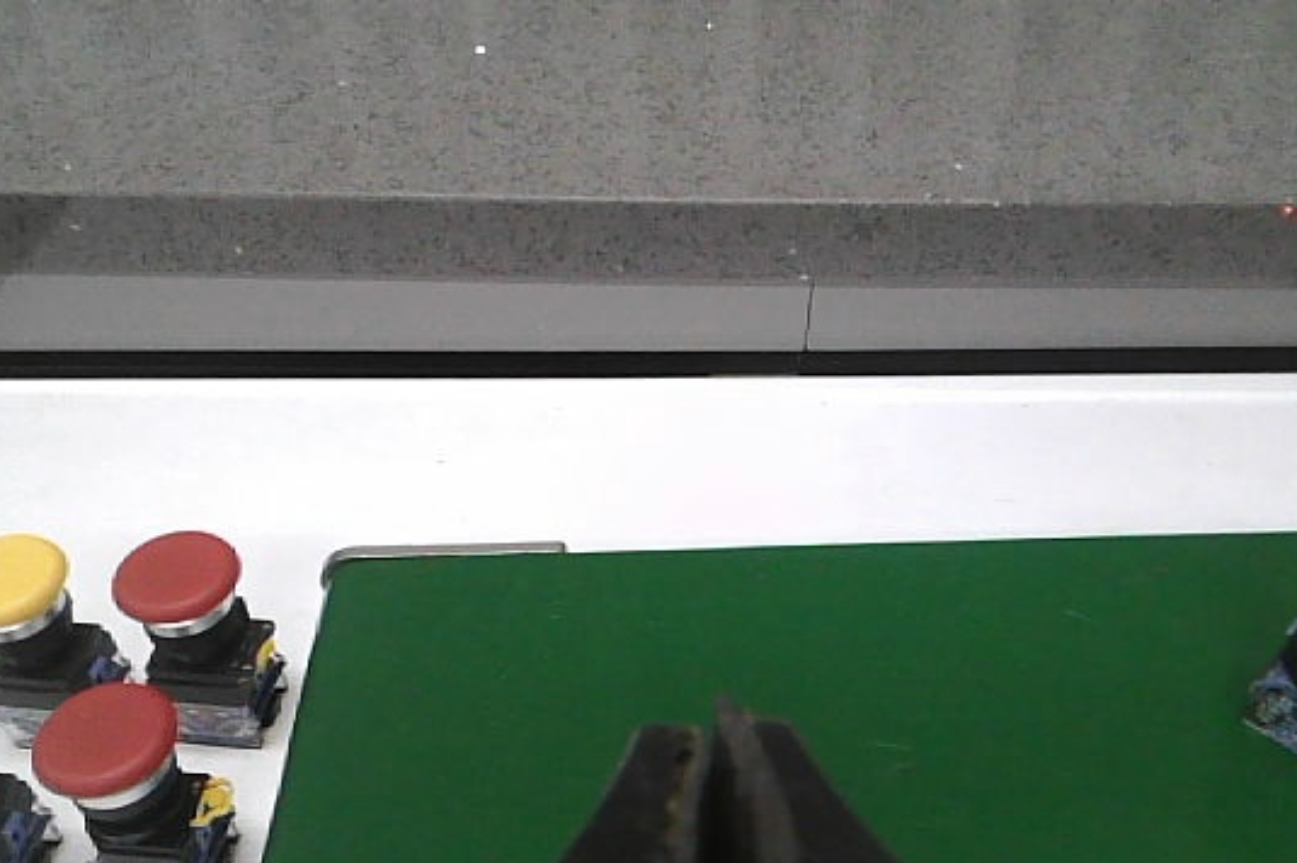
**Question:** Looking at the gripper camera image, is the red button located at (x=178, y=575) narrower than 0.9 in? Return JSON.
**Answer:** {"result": false}

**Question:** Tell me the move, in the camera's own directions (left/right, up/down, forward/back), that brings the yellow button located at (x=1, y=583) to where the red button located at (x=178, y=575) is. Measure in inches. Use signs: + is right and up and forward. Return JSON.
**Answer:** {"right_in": 2.1, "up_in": 0.1, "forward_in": 0.2}

